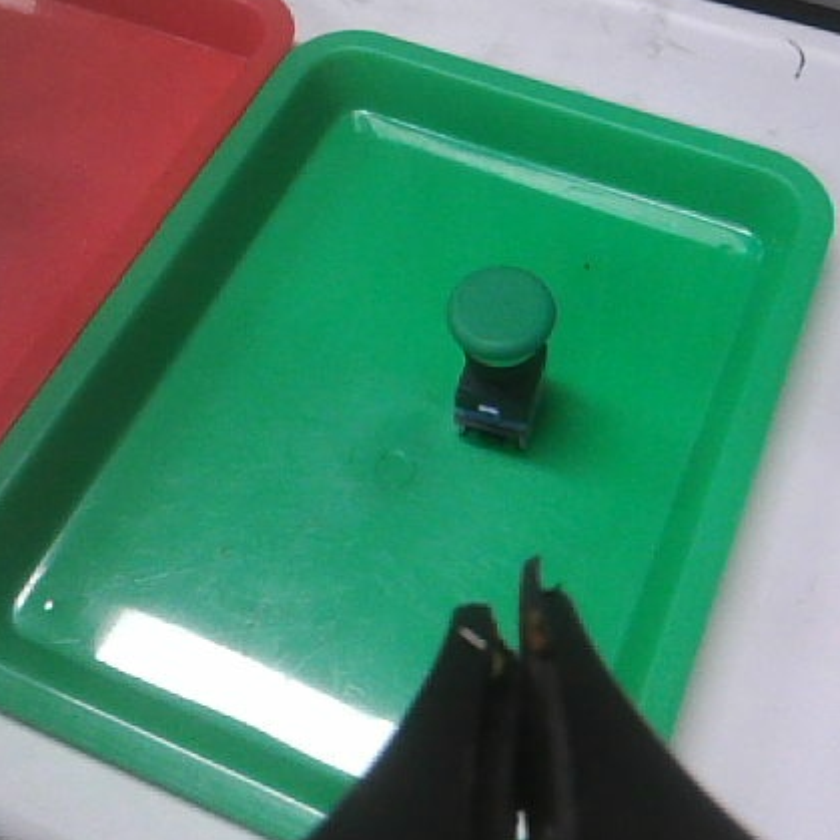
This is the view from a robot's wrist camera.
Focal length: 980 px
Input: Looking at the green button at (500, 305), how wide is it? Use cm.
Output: About 3.6 centimetres across.
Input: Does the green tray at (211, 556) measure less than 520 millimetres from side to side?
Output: yes
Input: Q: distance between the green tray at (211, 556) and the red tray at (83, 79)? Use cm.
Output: About 26.6 centimetres, straight-line.
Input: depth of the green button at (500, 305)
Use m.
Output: Around 0.338 metres.
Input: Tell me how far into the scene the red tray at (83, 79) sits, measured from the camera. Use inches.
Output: Looks like 19.3 inches.
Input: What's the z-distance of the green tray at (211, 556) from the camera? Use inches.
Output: Estimated at 14.6 inches.
